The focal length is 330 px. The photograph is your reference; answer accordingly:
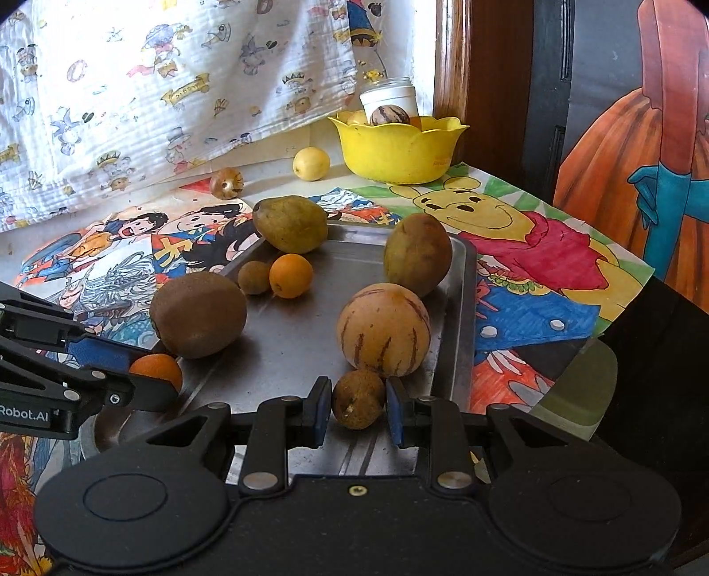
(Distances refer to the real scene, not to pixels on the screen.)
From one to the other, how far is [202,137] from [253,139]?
3.20 inches

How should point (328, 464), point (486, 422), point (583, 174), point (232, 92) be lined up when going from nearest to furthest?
point (486, 422)
point (328, 464)
point (232, 92)
point (583, 174)

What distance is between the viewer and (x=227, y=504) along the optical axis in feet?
0.15

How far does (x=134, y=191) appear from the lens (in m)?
0.40

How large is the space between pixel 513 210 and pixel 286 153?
1.231ft

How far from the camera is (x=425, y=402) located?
0.10 m

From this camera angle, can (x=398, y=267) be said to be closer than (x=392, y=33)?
Yes

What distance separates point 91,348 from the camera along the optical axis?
140 mm

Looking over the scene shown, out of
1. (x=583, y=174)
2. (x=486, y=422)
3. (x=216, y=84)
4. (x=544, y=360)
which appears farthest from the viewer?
(x=583, y=174)

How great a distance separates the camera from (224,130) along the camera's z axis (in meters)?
0.42

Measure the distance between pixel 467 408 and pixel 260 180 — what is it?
0.48m

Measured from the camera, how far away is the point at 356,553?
0.04m

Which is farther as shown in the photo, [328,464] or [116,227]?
[116,227]

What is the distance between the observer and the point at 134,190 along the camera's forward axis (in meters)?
0.39

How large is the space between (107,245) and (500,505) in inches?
18.69

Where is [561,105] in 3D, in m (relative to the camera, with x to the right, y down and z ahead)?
(0.417, -0.410, 0.493)

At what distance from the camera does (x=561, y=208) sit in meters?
0.60

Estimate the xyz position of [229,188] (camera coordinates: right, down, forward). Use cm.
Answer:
(-18.2, -16.6, 42.7)

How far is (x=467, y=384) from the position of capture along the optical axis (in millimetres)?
163

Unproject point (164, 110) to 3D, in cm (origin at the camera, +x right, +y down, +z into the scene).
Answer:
(-25.8, -26.1, 33.1)

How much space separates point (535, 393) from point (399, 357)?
83mm

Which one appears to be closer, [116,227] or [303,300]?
[303,300]

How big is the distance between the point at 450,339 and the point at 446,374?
0.03 m
